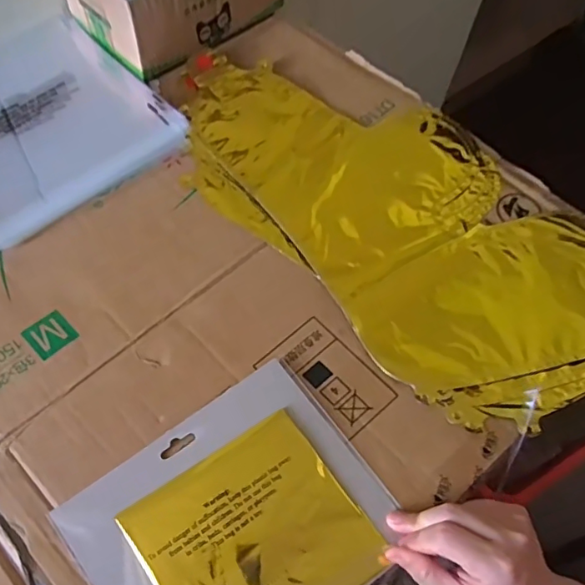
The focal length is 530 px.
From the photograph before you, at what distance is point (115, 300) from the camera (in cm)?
42.3

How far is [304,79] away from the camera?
0.586 meters

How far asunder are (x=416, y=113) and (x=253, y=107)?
15.3 centimetres

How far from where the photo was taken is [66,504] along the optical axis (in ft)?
1.070

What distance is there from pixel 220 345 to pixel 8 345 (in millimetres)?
163

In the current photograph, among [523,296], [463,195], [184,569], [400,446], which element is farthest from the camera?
[463,195]

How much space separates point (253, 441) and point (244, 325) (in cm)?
10.0

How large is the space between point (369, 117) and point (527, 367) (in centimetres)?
27.5

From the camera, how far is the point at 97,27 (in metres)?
0.585

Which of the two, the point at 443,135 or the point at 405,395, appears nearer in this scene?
the point at 405,395

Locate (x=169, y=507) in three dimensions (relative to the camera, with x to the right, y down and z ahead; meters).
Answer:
(-0.082, 0.144, 0.327)

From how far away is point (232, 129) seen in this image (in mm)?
539

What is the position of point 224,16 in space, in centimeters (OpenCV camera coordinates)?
(-7.2, -25.6, 59.6)

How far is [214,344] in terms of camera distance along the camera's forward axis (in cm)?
40.9

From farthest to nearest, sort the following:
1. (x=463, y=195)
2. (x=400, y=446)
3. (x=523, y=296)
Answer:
(x=463, y=195) → (x=523, y=296) → (x=400, y=446)

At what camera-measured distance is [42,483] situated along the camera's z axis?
0.333m

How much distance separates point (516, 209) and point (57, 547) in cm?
46.0

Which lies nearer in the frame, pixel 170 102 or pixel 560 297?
pixel 560 297

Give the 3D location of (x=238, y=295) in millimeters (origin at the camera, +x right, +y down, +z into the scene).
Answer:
(-46, 7, 437)

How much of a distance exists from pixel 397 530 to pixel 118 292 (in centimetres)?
27.8

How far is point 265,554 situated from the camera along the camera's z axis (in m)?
0.320

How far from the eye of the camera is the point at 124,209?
18.94 inches
